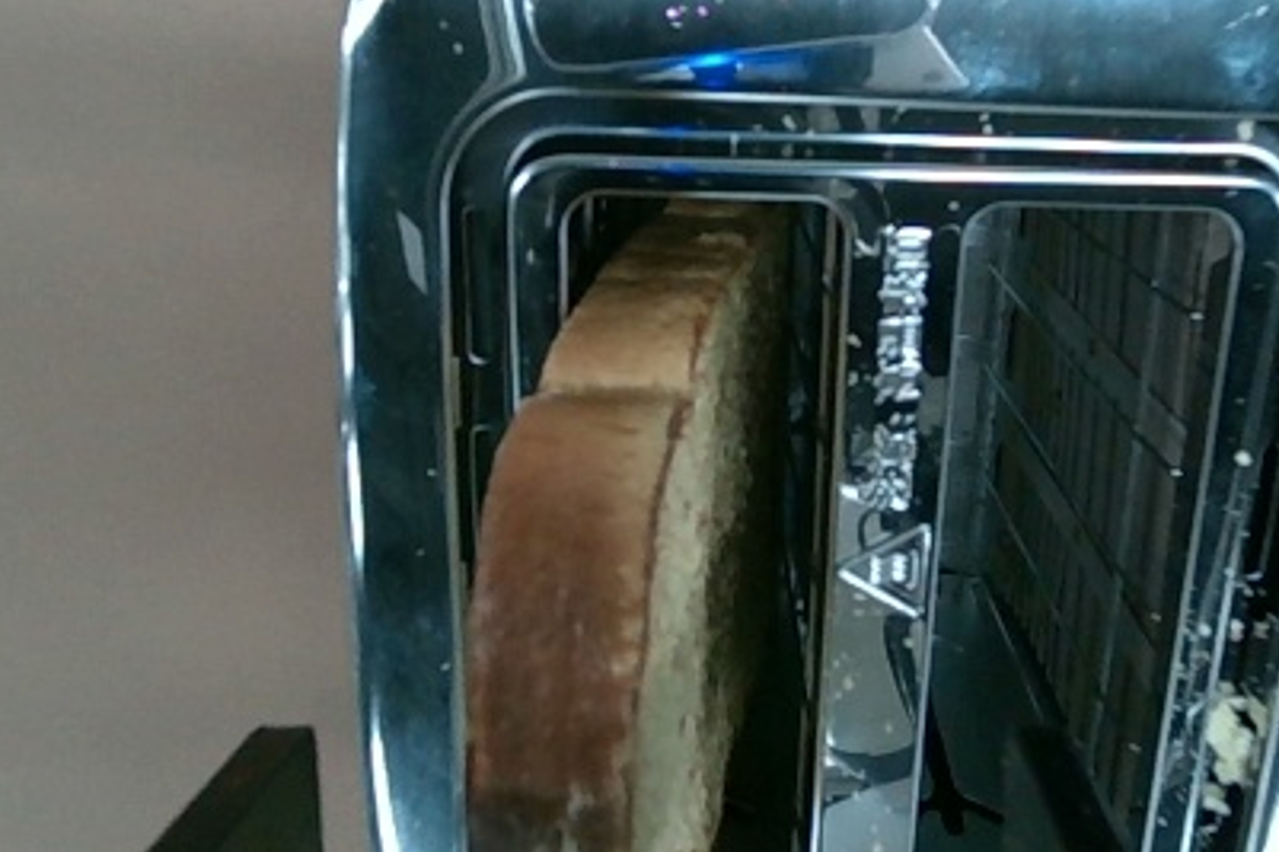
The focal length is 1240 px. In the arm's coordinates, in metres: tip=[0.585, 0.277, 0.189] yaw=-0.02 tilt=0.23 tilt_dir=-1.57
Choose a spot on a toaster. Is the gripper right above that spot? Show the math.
Toaster: at (1086, 52)
Going straight down, the gripper lands at: (666, 759)
Offset right in the picture ≈ 0.054 m
Offset up in the picture ≈ 0.090 m
Picture right, in the arm's axes = (cos(yaw), sin(yaw)) = (cos(-0.02), sin(-0.02)) = (1.000, -0.020)
Picture up, in the arm's axes = (-sin(yaw), cos(yaw)) = (0.020, 1.000)
Move = offset right × picture right + offset up × picture up = 0.054 × (1.000, -0.020) + 0.090 × (0.020, 1.000) = (0.056, 0.089) m
Goal = tip + move = (0.585, 0.277) + (0.056, 0.089) = (0.641, 0.366) m
Length of the move = √(0.056² + 0.089²) = 0.105 m
Lined up (within 0.02 m)? 0.105 ≥ 0.02, so no
